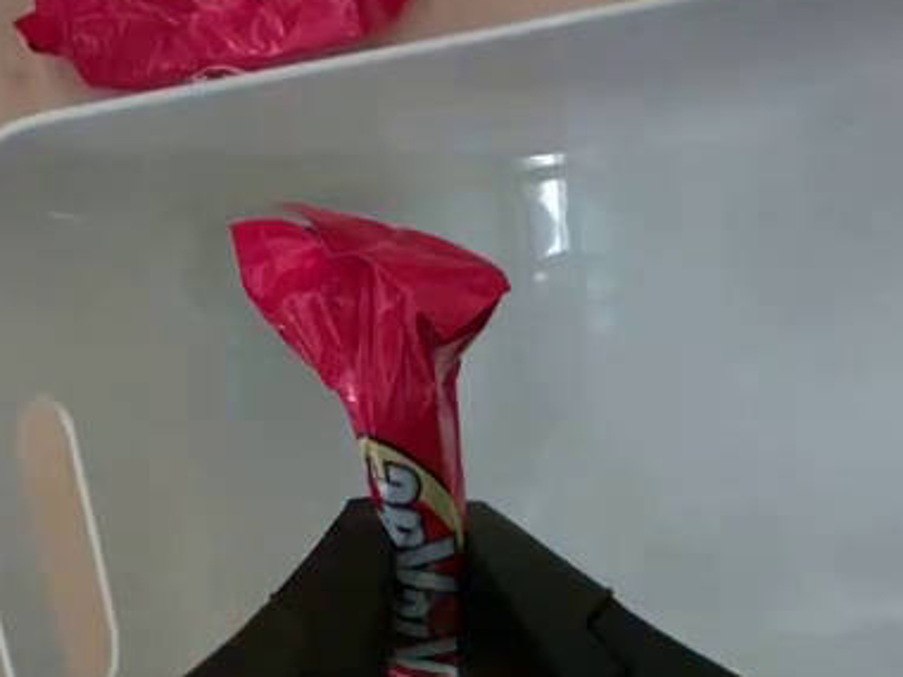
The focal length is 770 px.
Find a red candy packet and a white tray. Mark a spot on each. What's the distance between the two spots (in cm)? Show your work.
Red candy packet: at (158, 24), depth: about 16.8 cm
White tray: at (763, 167), depth: about 17.3 cm
Difference across the image: about 13.9 cm
Depth difference = 17.3 - 16.8 = 0.5 cm
Straight-line distance = sqrt(difference across the image^2 + depth difference^2) = sqrt(13.9^2 + 0.5^2) = 13.9 cm
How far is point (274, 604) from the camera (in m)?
0.074
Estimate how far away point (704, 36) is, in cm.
17.0
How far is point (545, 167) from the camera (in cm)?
17.7
